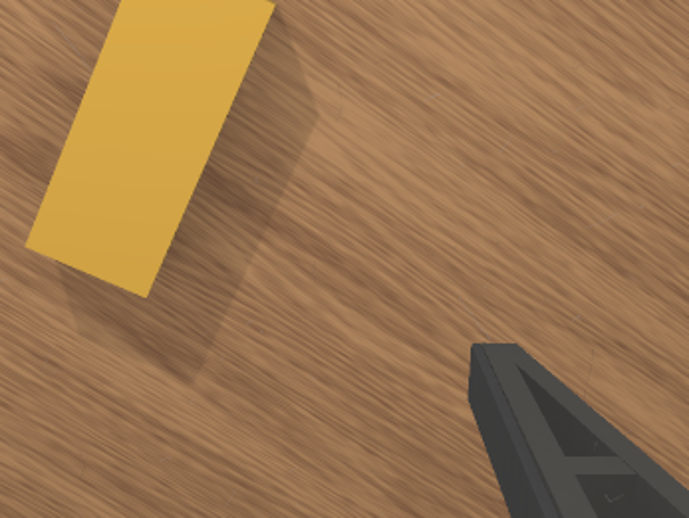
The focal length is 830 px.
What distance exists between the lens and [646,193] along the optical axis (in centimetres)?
36.2

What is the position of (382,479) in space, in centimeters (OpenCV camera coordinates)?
(1.7, 10.3, 40.0)

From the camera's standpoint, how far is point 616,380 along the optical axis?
1.277 feet

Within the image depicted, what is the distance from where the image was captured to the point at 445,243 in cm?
36.4

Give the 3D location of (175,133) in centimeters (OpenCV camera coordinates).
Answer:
(-6.5, -4.8, 31.4)

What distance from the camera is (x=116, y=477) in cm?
39.2

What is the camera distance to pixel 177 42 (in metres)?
0.304

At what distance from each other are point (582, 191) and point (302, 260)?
123 millimetres

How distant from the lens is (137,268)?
1.086 feet

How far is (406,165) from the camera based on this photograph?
352mm

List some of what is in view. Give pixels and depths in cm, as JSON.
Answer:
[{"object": "block", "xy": [149, 120], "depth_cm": 31.2}]

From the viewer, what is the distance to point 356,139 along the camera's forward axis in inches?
13.67
